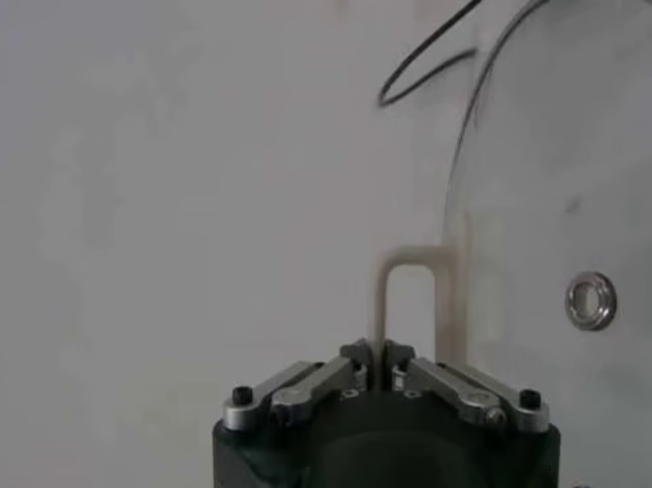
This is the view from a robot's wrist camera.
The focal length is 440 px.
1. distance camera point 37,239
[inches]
Point 37,239 sits about 22.5 in away.
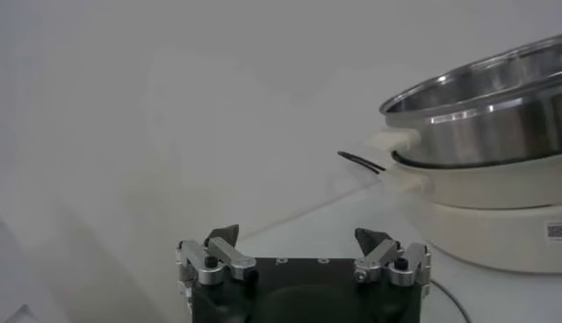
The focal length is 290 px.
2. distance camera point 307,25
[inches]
Point 307,25 sits about 25.0 in away.
